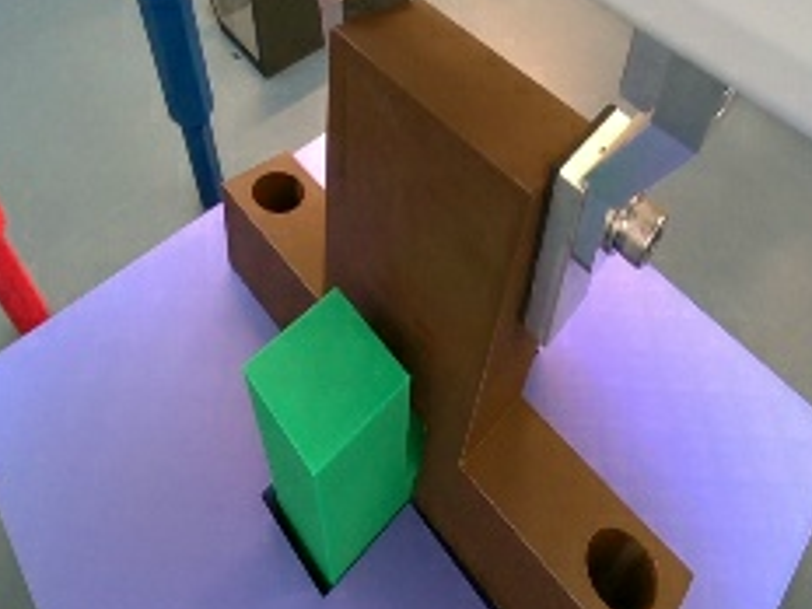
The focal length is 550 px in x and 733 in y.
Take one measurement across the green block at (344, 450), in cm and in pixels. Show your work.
Actual size ≈ 5.9 cm
Edge pixels: (262, 349), (395, 512)
Apparent size = √((395 − 262)² + (512 − 349)²) = 210 px
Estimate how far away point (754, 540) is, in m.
0.180
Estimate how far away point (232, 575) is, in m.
0.166
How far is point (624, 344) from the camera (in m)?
0.215
